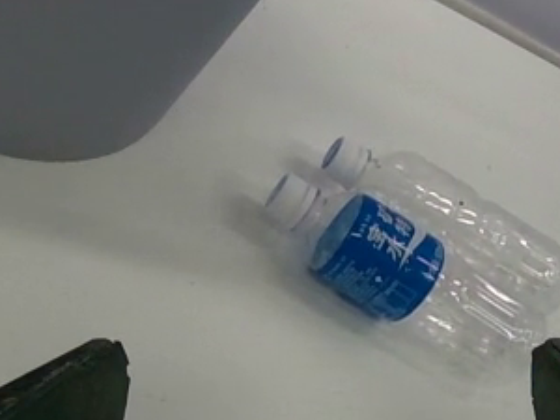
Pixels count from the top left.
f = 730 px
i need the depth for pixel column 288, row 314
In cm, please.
approx. 46.2 cm
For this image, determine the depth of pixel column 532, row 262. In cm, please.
approx. 51.6 cm
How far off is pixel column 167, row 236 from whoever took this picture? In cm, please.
approx. 44.7 cm
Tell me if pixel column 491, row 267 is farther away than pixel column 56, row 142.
yes
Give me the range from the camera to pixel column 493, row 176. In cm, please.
approx. 64.3 cm
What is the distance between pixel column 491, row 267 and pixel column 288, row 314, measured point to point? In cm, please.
approx. 15.2 cm
